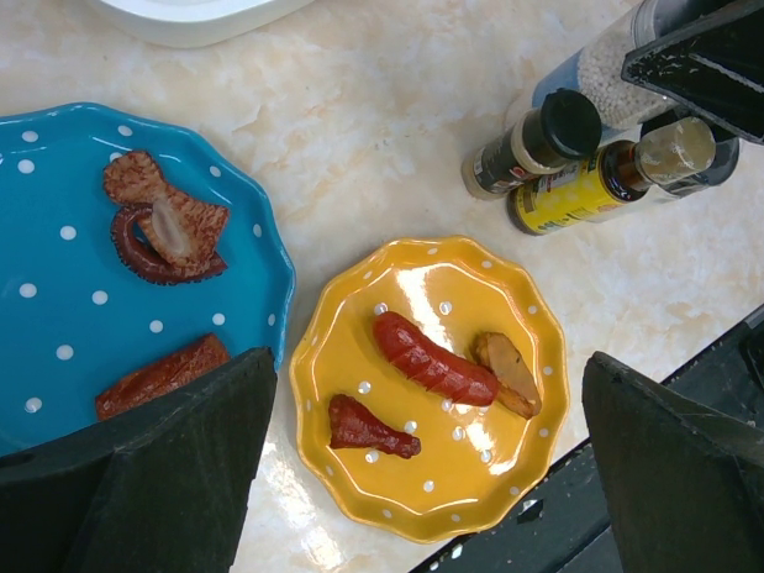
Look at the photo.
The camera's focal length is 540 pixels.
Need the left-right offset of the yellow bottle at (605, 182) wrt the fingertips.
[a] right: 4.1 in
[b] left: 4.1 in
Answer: a
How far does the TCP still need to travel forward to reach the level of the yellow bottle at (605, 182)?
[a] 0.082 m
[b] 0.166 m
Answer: b
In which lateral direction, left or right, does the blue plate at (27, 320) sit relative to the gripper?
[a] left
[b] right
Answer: a
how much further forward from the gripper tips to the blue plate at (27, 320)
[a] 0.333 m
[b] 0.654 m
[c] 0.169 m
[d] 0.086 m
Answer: d
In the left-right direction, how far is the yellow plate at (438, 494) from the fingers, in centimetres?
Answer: Right: 1.0 cm
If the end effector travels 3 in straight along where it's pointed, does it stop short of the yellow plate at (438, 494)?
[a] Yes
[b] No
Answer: b
